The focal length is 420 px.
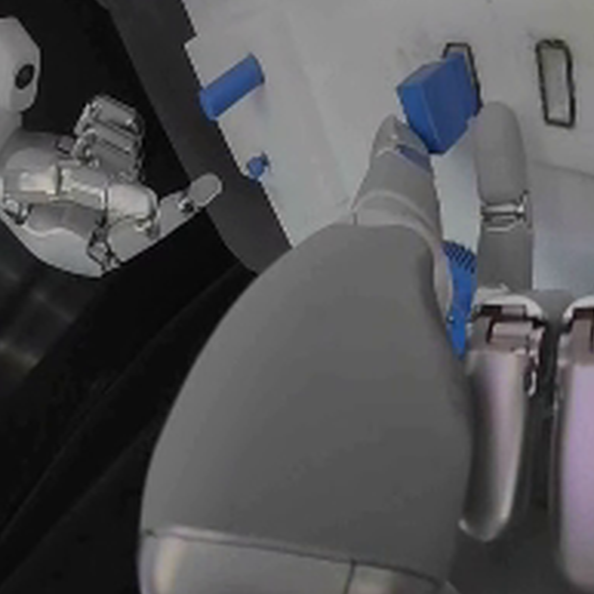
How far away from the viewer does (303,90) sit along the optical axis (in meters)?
0.23

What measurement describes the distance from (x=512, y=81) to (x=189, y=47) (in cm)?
27.4

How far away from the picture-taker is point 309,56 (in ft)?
0.70

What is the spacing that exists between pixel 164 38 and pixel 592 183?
0.43 meters

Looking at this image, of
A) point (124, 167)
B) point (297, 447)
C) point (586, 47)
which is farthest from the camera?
point (124, 167)

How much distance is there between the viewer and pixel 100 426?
119.0cm

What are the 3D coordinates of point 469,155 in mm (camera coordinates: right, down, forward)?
(71, -48, 161)

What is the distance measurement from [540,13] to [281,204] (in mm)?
295

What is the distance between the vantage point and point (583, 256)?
13.9cm

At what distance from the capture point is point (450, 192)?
0.609 feet

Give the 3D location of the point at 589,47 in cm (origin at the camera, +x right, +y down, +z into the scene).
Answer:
(7.6, -5.5, 8.5)

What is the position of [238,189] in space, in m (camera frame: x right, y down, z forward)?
(-0.069, -0.097, 0.482)

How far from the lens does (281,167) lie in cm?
29.4

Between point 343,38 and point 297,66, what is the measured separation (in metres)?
0.05

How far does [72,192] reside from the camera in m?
0.26

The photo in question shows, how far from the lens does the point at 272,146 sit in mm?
286

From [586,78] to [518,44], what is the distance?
0.02 m

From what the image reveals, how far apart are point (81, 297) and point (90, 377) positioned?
0.629ft

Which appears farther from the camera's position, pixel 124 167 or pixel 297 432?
pixel 124 167

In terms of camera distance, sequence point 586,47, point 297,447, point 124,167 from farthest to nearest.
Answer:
1. point 124,167
2. point 586,47
3. point 297,447

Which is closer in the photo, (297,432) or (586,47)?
(297,432)

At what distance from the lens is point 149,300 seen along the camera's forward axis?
4.288ft
